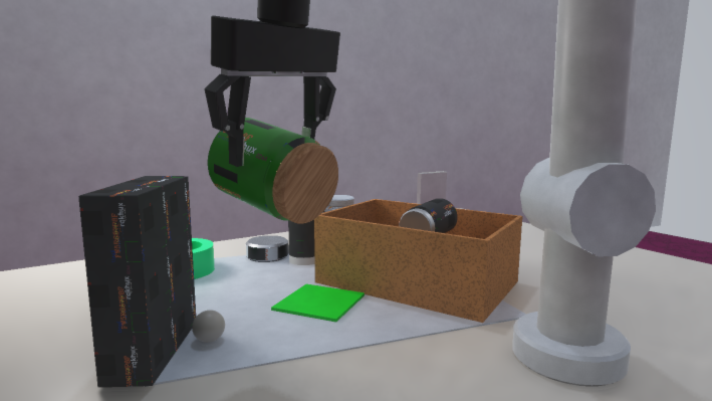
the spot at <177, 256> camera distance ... 573 millimeters.
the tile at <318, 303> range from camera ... 705 millimeters.
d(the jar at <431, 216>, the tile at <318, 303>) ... 221 millimeters.
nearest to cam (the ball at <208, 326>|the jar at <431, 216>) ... The ball.
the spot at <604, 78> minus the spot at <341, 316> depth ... -207 millimeters.
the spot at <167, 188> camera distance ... 540 millimeters.
